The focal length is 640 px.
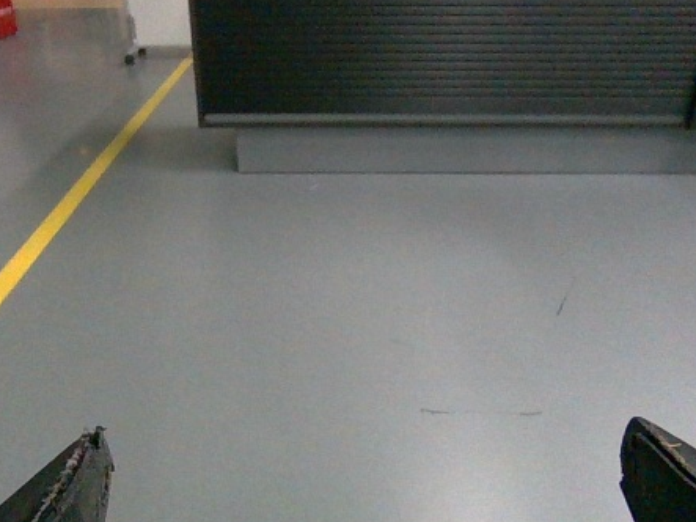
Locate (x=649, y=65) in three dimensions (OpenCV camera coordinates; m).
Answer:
(0.752, -0.488, 1.666)

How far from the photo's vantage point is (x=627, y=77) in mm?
1676

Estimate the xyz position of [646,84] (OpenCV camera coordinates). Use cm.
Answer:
(75.3, -44.7, 168.3)

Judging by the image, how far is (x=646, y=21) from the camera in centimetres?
162.3

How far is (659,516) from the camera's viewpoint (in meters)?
0.090

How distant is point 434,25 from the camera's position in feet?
5.280

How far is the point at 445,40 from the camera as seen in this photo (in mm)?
1625

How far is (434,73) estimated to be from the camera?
165.8cm

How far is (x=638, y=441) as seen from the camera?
96 millimetres

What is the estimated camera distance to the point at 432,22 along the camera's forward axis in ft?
5.268

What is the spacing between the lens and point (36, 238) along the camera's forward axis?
4.702ft
